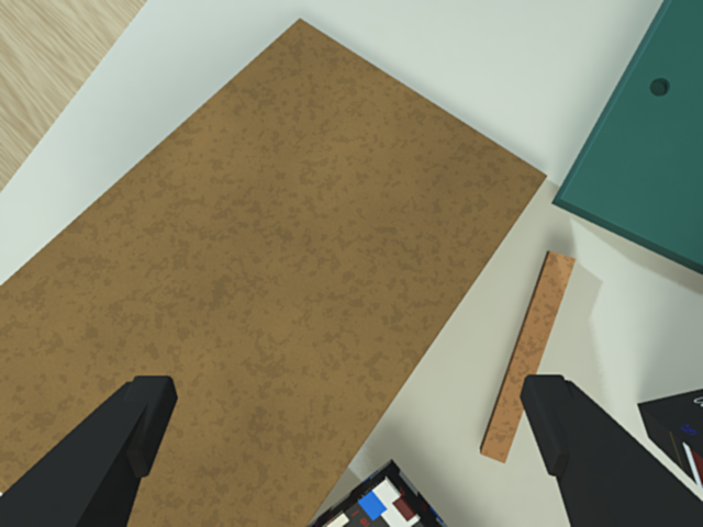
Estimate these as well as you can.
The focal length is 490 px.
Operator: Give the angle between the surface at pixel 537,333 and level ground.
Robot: 0°
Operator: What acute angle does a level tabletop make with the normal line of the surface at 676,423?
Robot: 0°
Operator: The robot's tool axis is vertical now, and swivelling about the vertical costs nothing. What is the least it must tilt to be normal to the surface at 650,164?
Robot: 0°
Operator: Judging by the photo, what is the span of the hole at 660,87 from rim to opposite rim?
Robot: 0.007 metres
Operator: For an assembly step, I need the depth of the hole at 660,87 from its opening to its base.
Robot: 0.005 metres
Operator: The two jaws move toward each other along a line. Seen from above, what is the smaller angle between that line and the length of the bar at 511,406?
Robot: 72°
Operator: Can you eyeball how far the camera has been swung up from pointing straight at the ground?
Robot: 12°
